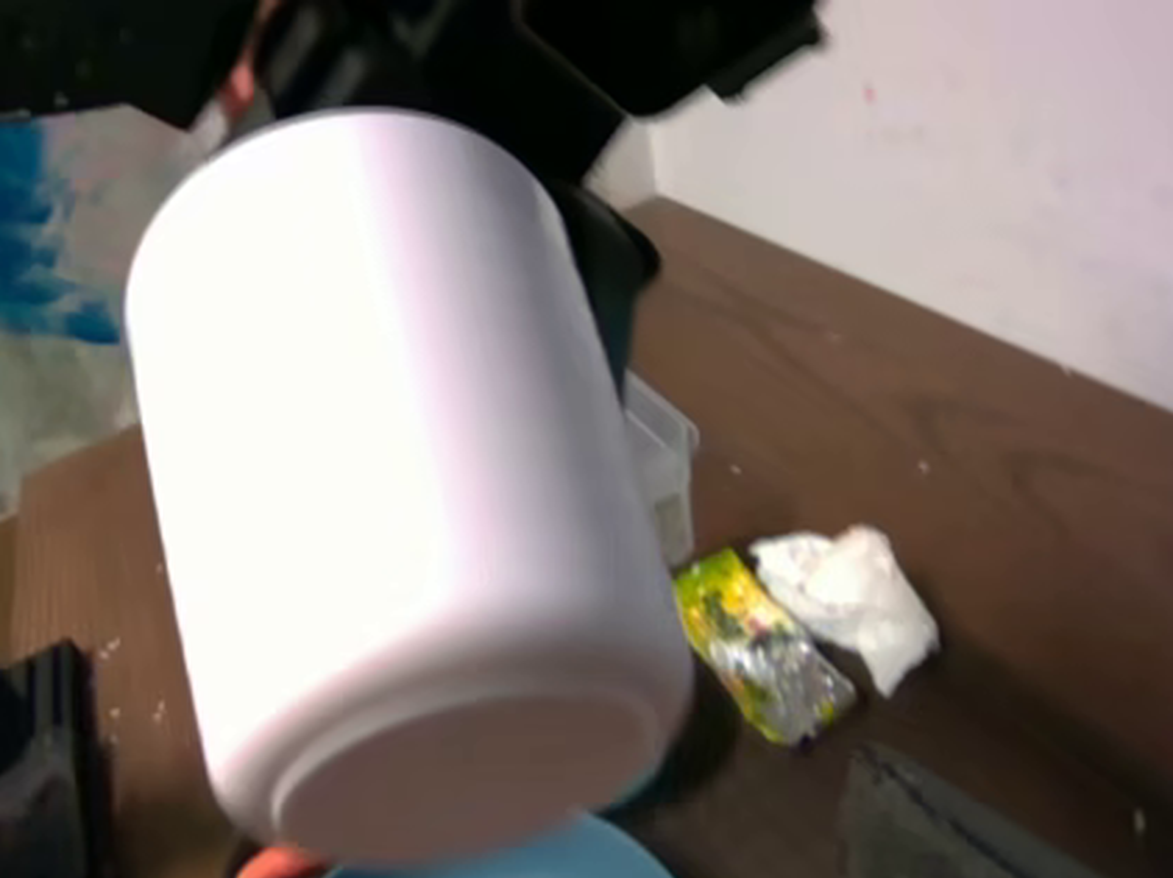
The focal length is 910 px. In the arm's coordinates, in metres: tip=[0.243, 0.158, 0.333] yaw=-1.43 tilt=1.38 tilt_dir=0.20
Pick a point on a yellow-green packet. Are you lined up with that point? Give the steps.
Yellow-green packet: pixel (762, 642)
Going straight down, the gripper lands: below the picture
Error right in the picture ≈ 0.079 m
Error up in the picture ≈ 0.309 m
Picture right, in the arm's axes = (cos(yaw), sin(yaw)) = (cos(-1.43), sin(-1.43)) = (0.140, -0.990)
Picture up, in the arm's axes = (-sin(yaw), cos(yaw)) = (0.990, 0.140)
Move = error right × picture right + error up × picture up = 0.079 × (0.140, -0.990) + 0.309 × (0.990, 0.140) = (0.317, -0.035) m
New position = tip + move = (0.243, 0.158) + (0.317, -0.035) = (0.560, 0.123) m
Length of the move = √(0.317² + (-0.035)²) = 0.319 m
Lined up (within 0.02 m)? 0.319 ≥ 0.02, so no
